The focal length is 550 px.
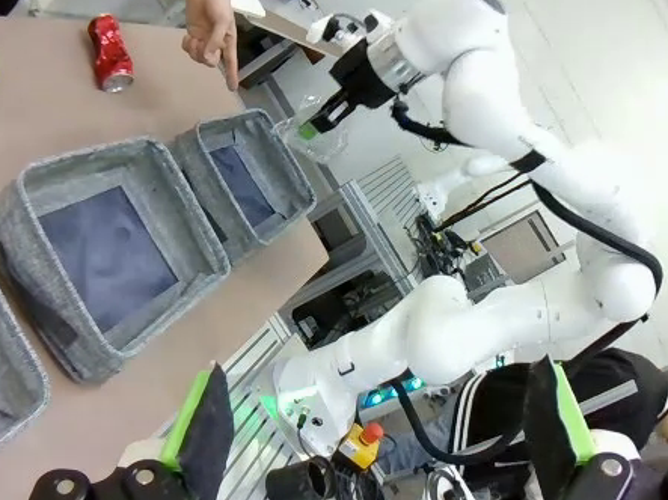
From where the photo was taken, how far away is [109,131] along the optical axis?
75.7cm

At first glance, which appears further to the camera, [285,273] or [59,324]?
[285,273]

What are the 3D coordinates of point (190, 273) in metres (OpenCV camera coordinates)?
(-0.201, 0.033, 0.750)

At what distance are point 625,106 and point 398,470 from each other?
275.6cm

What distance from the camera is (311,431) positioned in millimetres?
1025

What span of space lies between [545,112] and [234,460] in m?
2.965

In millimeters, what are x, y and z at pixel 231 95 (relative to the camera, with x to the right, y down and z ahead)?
(-225, -335, 1148)

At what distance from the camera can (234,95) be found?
3.832 feet

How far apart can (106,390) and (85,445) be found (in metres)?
0.074

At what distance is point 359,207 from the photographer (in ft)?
6.623

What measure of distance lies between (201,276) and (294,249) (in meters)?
0.352

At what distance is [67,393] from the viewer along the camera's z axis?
20.33 inches

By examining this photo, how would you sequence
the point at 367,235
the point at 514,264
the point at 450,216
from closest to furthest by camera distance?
1. the point at 367,235
2. the point at 514,264
3. the point at 450,216

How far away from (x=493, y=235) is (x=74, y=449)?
7.977 feet

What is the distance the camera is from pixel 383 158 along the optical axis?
3677 mm

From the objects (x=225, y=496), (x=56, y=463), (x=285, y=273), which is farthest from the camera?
(x=285, y=273)

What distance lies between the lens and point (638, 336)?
333.9 cm

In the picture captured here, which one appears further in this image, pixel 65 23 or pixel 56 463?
pixel 65 23

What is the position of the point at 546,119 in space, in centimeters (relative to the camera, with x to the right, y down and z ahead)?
(131.5, -80.4, 315.3)

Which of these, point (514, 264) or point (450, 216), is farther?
point (450, 216)

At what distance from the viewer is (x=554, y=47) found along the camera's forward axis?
299.0 centimetres

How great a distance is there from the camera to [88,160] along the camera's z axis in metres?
0.612

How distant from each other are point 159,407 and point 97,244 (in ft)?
0.703
